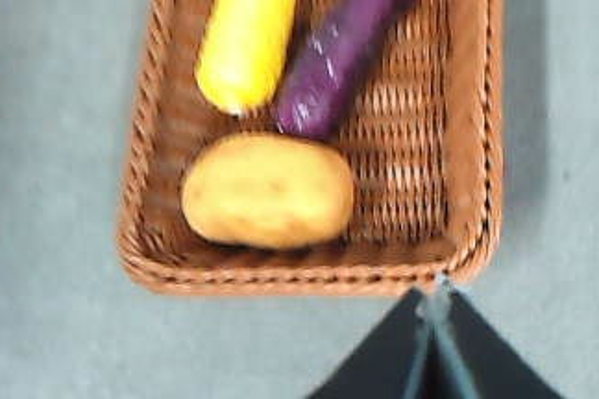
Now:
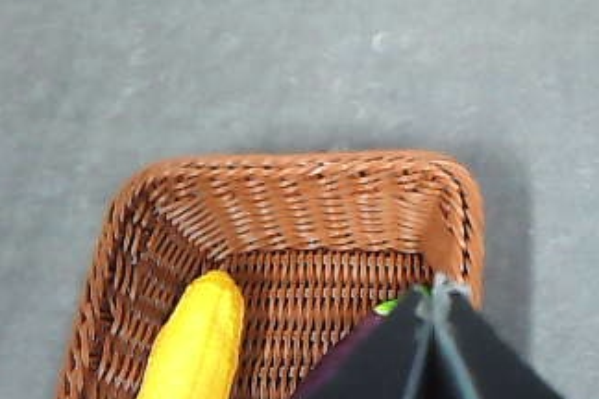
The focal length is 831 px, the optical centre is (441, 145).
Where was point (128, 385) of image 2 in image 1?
out of view
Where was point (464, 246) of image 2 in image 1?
out of view
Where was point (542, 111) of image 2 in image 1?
out of view
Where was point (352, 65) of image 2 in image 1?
out of view
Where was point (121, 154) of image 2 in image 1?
out of view
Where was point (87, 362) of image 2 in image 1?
out of view
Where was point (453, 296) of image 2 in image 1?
on the gripper
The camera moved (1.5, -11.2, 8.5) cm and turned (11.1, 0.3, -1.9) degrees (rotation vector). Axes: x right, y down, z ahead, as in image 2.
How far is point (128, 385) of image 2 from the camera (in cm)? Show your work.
In image 1: out of view, so can't triangulate
Estimated depth ≈ 40.4 cm
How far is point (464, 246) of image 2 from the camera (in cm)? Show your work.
In image 1: out of view, so can't triangulate
Estimated depth ≈ 39.5 cm
